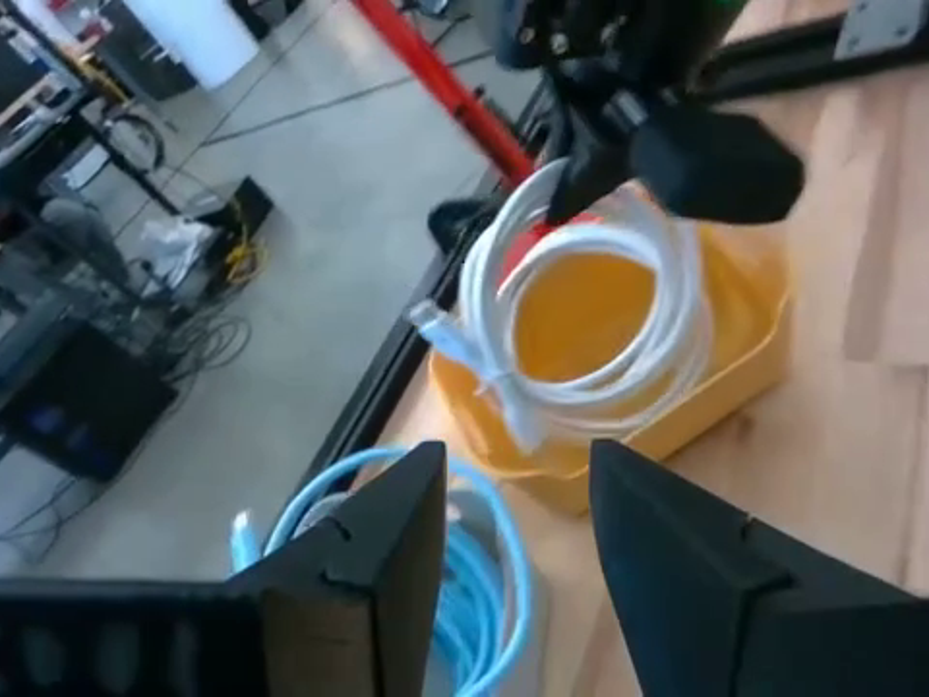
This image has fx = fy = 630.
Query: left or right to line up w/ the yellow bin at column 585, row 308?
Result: right
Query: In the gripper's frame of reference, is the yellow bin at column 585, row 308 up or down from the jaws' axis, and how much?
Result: down 6.7 cm
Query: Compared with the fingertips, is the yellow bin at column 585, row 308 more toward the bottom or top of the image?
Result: top
